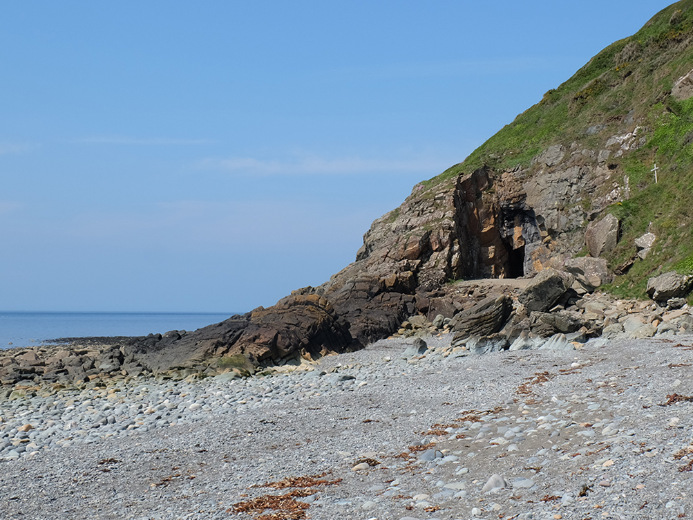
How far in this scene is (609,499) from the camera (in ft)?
20.1

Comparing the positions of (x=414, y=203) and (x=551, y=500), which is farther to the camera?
(x=414, y=203)

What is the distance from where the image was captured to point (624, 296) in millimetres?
27334

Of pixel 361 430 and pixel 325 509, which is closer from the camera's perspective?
pixel 325 509

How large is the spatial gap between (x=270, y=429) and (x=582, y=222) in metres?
30.3

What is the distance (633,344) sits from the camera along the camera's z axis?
1777 cm

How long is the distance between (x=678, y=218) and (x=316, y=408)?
22.9 metres

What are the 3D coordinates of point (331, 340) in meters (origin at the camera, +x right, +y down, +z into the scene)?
(-0.73, 3.89, 27.99)

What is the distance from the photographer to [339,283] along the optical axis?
3832 cm

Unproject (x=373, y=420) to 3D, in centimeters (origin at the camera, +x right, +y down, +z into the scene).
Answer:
(58, 346, 1249)

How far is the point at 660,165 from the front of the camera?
110 ft

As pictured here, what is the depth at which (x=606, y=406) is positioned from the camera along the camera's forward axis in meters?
10.4

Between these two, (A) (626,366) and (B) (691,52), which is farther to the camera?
(B) (691,52)

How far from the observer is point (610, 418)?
952 cm

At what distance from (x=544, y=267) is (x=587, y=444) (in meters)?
32.7

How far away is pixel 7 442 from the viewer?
538 inches

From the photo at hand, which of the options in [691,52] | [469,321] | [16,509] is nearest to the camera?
[16,509]

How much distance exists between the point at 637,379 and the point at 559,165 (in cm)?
3140

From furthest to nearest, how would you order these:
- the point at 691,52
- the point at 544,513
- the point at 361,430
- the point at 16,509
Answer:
the point at 691,52 → the point at 361,430 → the point at 16,509 → the point at 544,513

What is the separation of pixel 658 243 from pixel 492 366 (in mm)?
15844

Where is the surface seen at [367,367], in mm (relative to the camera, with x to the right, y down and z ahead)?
(787, 3935, 21214)

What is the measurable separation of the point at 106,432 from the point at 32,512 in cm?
536

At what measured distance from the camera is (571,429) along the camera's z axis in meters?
9.27
